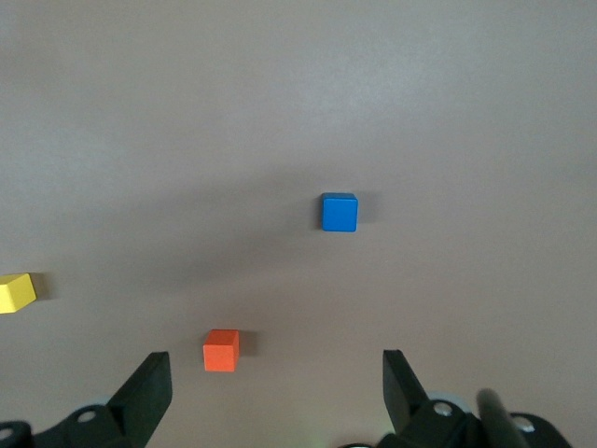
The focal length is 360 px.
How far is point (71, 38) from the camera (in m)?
0.51
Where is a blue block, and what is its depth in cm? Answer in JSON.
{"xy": [340, 211], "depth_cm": 52.2}
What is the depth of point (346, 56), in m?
0.51
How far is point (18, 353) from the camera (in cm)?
66.0
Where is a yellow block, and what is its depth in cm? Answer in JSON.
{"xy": [18, 293], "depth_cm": 58.6}
